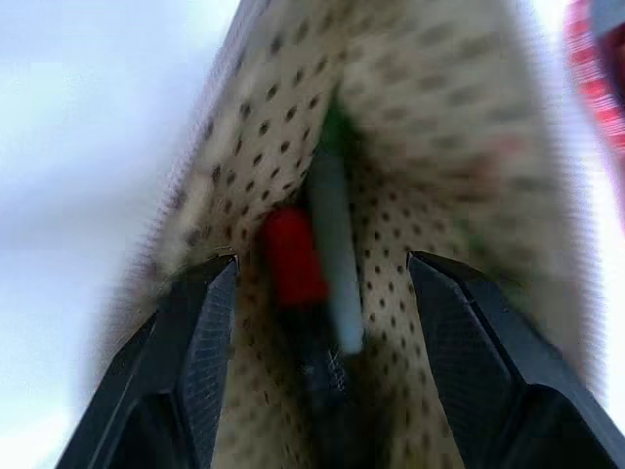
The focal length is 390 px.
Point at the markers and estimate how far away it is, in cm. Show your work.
Position in the image: (312, 255)
Opposite edges: (290, 346), (334, 335)
Span in the image = sqrt((334 - 290)^2 + (346 - 335)^2) = 45 px
Actual span: about 1.8 cm
Depth = focal length * actual span / span in the image = 390 * 1.8 / 45 = 15.6 cm
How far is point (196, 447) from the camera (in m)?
0.064
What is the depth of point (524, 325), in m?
0.066
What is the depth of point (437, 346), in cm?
8.5
